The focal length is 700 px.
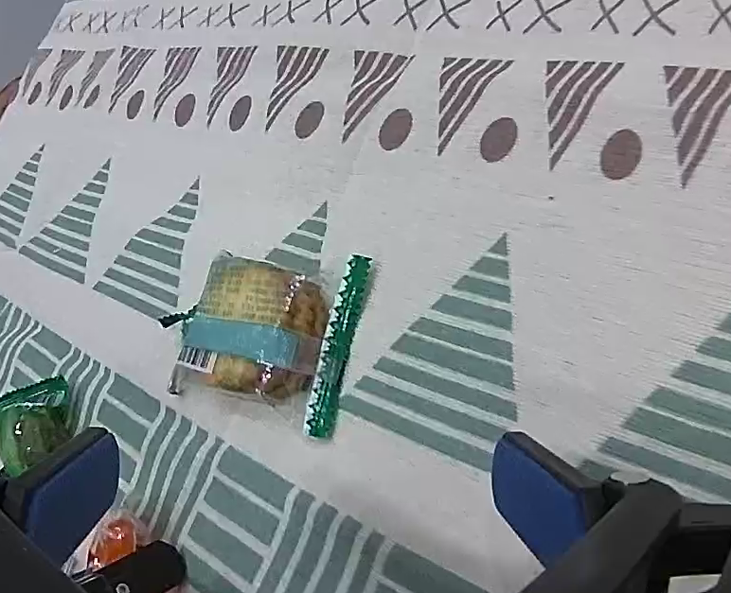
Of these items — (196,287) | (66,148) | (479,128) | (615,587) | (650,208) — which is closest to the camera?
(615,587)

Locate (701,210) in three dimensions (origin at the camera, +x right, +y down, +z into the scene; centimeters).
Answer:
(9.9, -2.4, 19.0)

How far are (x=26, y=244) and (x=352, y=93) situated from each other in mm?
227

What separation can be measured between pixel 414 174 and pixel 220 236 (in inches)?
3.70

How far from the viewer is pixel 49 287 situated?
362 millimetres

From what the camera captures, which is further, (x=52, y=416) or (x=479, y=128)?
(x=52, y=416)

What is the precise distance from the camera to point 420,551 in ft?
0.65

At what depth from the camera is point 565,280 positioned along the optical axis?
0.21 meters

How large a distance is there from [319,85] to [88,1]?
11.20 inches

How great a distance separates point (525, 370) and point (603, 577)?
13.6 centimetres

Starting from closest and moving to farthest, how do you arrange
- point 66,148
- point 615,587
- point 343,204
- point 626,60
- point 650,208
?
point 615,587 → point 650,208 → point 626,60 → point 343,204 → point 66,148

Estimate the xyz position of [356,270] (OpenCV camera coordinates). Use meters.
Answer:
(-0.003, -0.009, 0.248)

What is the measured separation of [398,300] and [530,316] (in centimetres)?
5.0

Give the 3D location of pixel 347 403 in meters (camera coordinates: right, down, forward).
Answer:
(-0.006, 0.036, 0.235)

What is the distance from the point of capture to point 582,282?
205 mm

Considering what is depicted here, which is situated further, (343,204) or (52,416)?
(52,416)

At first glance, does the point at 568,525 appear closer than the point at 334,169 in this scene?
Yes

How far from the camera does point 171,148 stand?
350 millimetres

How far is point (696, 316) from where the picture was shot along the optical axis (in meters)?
0.18

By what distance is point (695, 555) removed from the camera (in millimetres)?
86

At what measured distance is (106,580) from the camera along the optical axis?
0.695ft

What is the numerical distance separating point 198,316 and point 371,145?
9.5 centimetres

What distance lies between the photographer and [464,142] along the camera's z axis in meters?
0.25
